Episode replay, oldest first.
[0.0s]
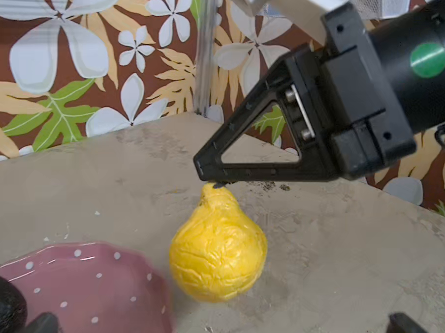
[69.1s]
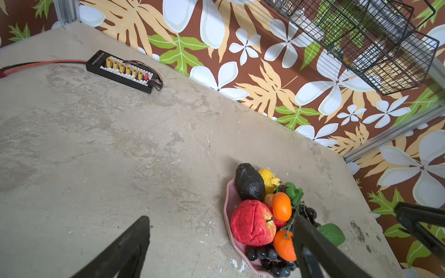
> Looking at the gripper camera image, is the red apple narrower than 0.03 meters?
no
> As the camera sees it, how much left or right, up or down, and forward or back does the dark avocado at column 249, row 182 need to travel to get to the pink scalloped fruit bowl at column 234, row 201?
left: 0.029 meters; down: 0.042 meters; forward: 0.016 meters
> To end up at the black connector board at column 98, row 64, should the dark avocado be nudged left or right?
left
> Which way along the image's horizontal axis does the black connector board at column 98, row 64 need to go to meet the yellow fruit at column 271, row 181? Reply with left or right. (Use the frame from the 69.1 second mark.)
right
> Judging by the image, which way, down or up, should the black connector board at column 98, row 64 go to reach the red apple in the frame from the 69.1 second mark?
down
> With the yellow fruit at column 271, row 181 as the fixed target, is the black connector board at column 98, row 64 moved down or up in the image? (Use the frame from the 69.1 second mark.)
down
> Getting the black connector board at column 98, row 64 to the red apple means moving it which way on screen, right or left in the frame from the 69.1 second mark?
right
